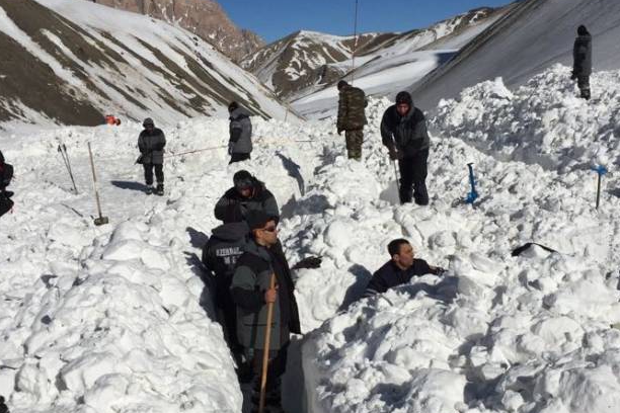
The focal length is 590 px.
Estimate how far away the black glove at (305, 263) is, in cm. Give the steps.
Endpoints: (291, 267), (320, 266)
True span ≈ 35.2 cm
Apparent span = √((320 - 291)² + (267 - 266)²) = 29 px
Depth = focal length · true span / apparent span = 590 · 35.2 / 29 = 716.1 cm
